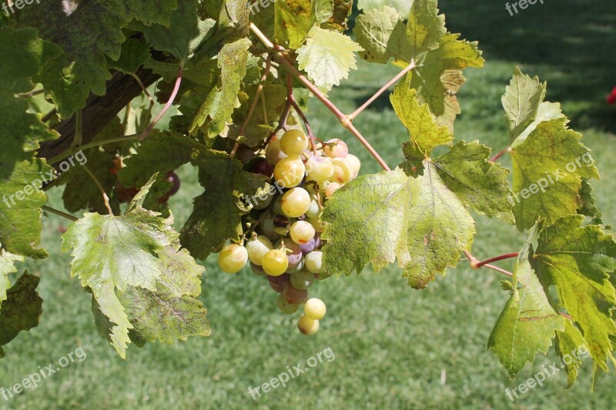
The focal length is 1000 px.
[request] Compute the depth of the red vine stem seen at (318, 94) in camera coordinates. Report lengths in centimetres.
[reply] 69.9 centimetres
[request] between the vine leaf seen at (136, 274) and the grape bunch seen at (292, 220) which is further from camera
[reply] the grape bunch
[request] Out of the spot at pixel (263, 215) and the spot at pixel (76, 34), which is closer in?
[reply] the spot at pixel (76, 34)
